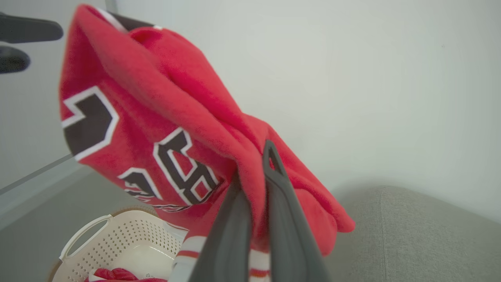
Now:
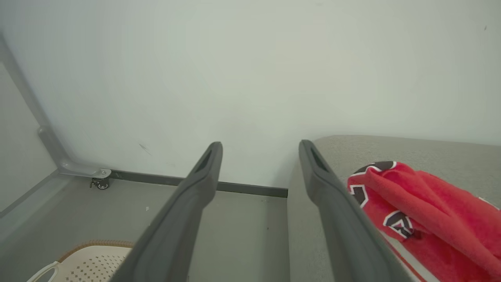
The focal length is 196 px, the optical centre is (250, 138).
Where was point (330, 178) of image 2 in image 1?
on the gripper
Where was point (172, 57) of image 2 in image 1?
[260, 61]
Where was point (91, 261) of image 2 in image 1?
[135, 222]
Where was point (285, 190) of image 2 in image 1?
hidden
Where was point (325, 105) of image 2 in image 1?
[406, 154]
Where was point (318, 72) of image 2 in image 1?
[413, 119]
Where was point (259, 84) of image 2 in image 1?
[340, 111]
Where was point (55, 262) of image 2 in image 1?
[109, 215]
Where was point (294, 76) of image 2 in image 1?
[383, 115]
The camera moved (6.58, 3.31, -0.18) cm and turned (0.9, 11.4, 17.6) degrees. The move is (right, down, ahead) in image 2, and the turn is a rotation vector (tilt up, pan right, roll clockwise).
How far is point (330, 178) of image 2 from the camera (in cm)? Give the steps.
In image 1: it moves with the camera, so can't triangulate
Depth by eye ~ 8.2 cm
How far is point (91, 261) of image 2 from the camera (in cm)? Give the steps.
In image 1: (135, 222)
Lens distortion: too large to triangulate
Depth by eye ~ 43.1 cm
